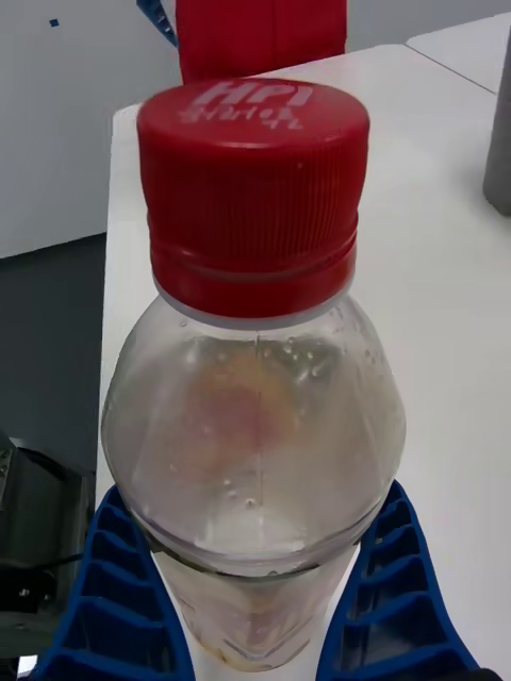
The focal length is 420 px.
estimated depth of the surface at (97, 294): 1.67 metres
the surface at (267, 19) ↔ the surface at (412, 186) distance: 0.59 metres
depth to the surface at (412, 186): 0.50 metres
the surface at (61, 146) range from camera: 1.58 metres
